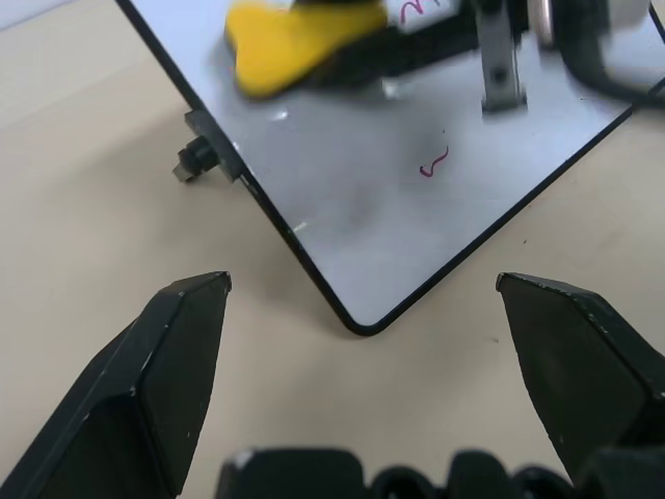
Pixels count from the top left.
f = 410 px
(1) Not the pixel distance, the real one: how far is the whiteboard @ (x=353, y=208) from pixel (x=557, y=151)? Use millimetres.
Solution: 128 mm
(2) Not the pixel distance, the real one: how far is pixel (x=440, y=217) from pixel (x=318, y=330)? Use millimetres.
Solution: 81 mm
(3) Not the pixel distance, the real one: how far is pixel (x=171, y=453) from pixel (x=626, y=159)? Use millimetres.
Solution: 273 mm
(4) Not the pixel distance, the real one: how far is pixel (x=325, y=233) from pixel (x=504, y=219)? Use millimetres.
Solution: 99 mm
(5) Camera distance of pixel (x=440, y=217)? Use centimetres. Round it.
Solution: 20 cm
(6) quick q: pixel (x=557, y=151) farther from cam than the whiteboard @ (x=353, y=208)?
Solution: yes
